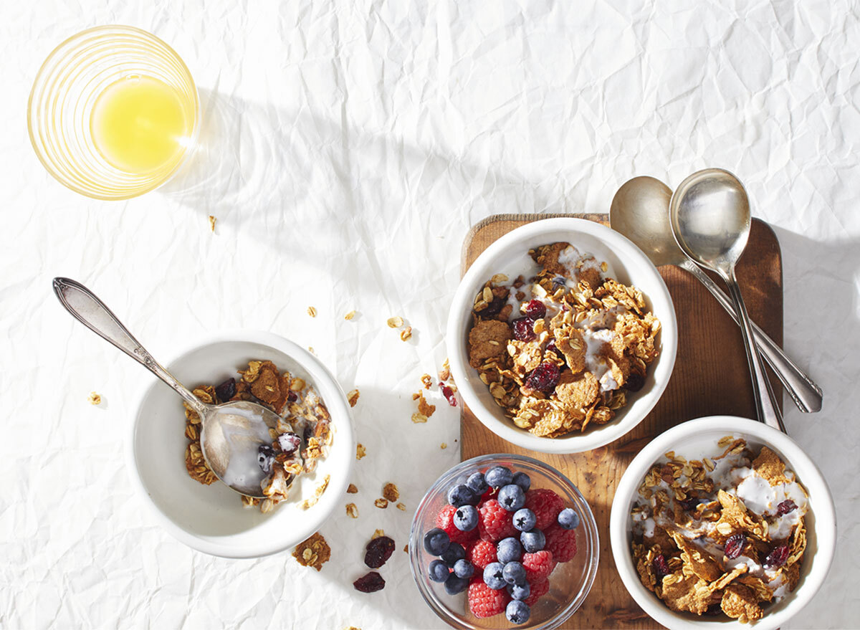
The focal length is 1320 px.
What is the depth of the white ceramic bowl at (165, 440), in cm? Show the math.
Edges: (130, 444), (356, 444)
Real size ≈ 14.0 cm
Apparent size = 356 - 130 = 226 px
Depth = focal length × real size / apparent size = 1320 × 14.0 / 226 = 81.8 cm
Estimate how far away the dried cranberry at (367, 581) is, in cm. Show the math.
Edges: (353, 582), (385, 582)
Real size ≈ 2.1 cm
Apparent size = 385 - 353 = 32 px
Depth = focal length × real size / apparent size = 1320 × 2.1 / 32 = 86.6 cm
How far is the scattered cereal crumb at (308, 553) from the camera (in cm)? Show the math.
Edges: (297, 561), (324, 538)
Real size ≈ 2.4 cm
Apparent size = √((324 - 297)² + (561 - 538)²) = 35 px
Depth = focal length × real size / apparent size = 1320 × 2.4 / 35 = 90.5 cm
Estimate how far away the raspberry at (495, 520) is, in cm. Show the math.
Edges: (495, 499), (495, 541)
Real size ≈ 2.6 cm
Apparent size = 541 - 499 = 42 px
Depth = focal length × real size / apparent size = 1320 × 2.6 / 42 = 81.7 cm
